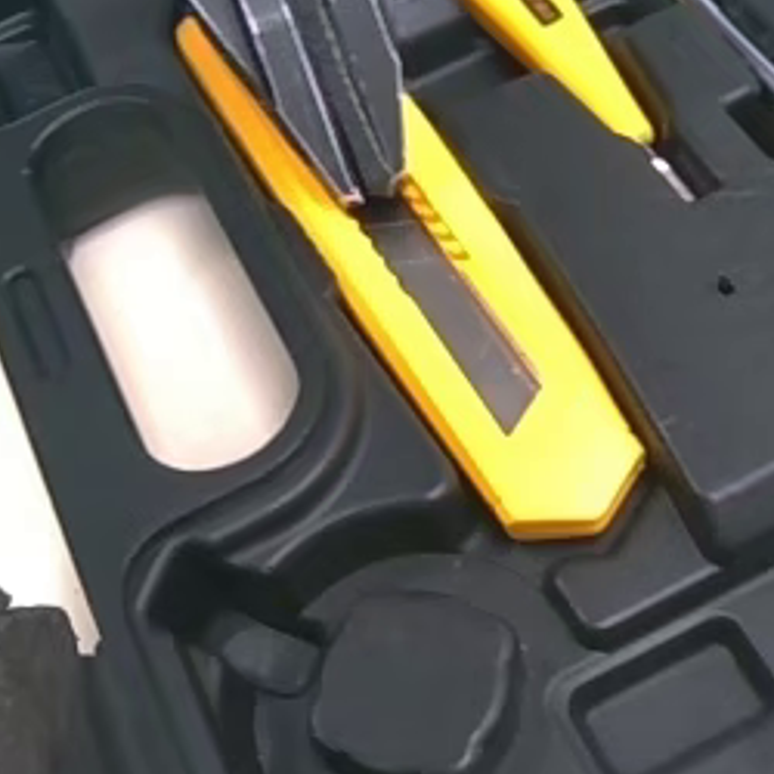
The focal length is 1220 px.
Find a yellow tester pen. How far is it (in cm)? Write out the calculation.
Location: (431, 277)
Edge pixels: (349, 304), (487, 210)
Size in the image = √((487 - 349)² + (304 - 210)²) = 167 px
Real size ≈ 2.7 cm
Depth = focal length × real size / size in the image = 1220 × 2.7 / 167 = 19.7 cm
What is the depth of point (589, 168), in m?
0.197
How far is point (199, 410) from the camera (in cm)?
20.5
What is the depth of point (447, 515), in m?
0.174
